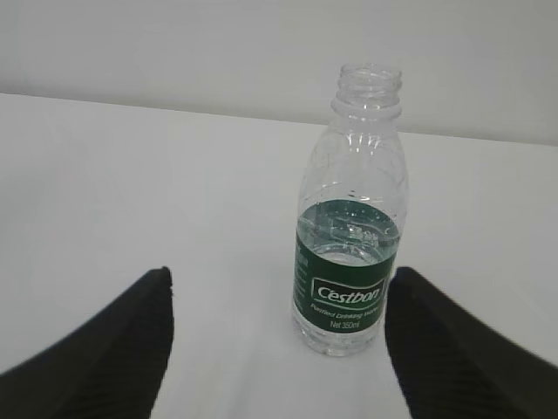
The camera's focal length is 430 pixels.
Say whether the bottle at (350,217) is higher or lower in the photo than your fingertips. Higher
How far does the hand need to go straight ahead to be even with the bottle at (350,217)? 3.4 inches
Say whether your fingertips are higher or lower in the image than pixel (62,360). Higher
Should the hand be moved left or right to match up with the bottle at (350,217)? Right
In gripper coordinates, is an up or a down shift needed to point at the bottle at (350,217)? Down
